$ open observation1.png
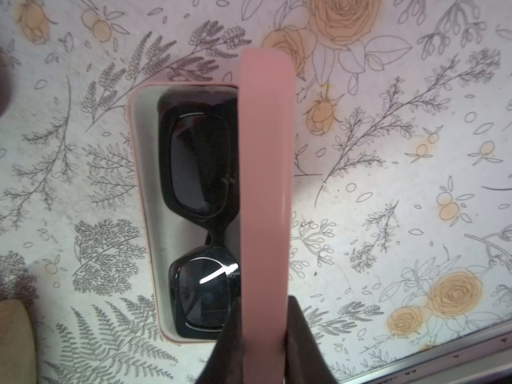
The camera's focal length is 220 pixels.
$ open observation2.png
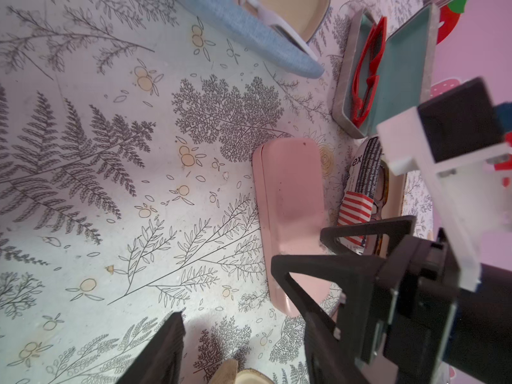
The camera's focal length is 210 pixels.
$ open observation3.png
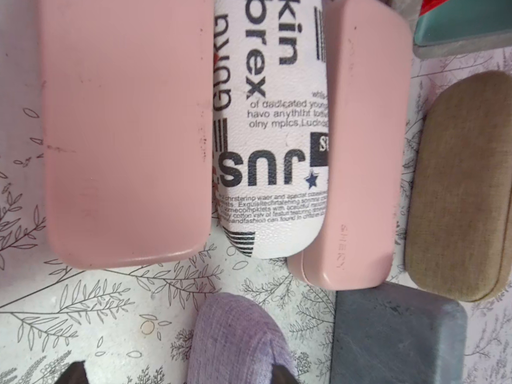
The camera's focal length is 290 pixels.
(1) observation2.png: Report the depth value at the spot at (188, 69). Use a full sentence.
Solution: The spot at (188, 69) has a depth from the camera of 18.2 cm.
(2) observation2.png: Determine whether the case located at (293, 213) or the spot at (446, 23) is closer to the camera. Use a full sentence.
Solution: When the case located at (293, 213) and the spot at (446, 23) are compared by distance to the camera, the closer is the case located at (293, 213).
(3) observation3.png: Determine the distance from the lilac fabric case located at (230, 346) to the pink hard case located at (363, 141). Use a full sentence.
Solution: The segment joining the lilac fabric case located at (230, 346) and the pink hard case located at (363, 141) has a length of 13.4 cm.
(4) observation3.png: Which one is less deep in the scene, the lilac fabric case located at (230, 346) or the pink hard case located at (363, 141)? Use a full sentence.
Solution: Of the lilac fabric case located at (230, 346) and the pink hard case located at (363, 141), the shallower in depth is the lilac fabric case.
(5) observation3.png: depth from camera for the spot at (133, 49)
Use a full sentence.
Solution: The camera is separated from the spot at (133, 49) by 10.5 cm.
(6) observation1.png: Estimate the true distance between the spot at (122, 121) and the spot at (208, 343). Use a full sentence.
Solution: A straight line from the spot at (122, 121) to the spot at (208, 343) would be 17.1 cm long.
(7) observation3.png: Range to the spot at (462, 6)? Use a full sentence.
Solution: The camera depth at the spot at (462, 6) is 24.6 cm.
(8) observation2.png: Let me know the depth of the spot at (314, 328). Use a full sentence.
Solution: The spot at (314, 328) lies at roughly 8.1 cm from the camera.
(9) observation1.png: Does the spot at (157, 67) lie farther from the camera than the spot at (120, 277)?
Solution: Nope.
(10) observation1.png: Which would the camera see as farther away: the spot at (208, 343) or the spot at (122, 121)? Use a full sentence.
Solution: Measured from the camera, the farther of the spot at (208, 343) and the spot at (122, 121) is the spot at (208, 343).
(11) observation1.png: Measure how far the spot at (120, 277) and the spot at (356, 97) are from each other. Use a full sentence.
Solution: A string stretched from the spot at (120, 277) to the spot at (356, 97) would measure 20.1 cm.
